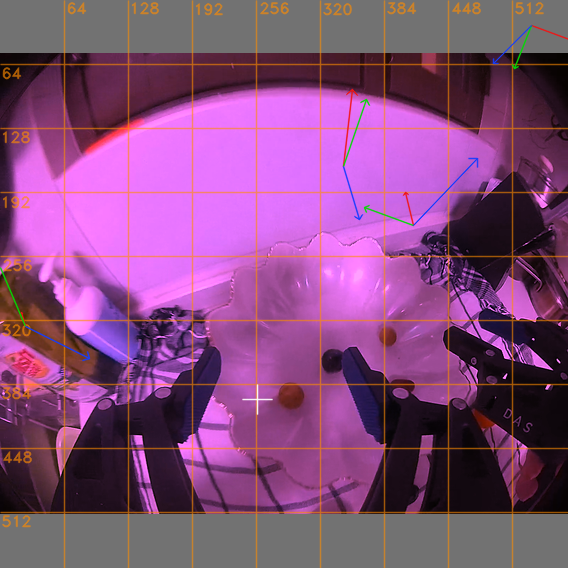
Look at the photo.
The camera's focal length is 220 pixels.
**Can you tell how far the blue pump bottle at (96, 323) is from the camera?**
Approx. 16.7 centimetres

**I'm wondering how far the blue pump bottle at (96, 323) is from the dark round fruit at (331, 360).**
Approx. 25.5 centimetres

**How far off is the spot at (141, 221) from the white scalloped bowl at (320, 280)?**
Approx. 22.6 centimetres

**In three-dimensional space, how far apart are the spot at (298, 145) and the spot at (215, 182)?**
Approx. 9.1 centimetres

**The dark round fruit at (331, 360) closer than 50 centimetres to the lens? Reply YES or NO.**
YES

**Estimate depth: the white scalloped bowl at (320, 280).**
Approx. 28.1 centimetres

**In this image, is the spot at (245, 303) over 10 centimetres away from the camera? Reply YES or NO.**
YES

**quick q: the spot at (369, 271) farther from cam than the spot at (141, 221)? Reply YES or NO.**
YES

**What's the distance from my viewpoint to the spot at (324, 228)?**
Approx. 28.5 centimetres

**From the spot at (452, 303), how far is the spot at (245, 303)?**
Approx. 32.5 centimetres

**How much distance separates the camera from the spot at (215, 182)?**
Approx. 18.5 centimetres

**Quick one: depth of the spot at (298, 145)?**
Approx. 18.0 centimetres

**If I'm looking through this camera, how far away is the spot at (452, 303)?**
Approx. 28.0 centimetres

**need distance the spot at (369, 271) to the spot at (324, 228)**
Approx. 8.4 centimetres

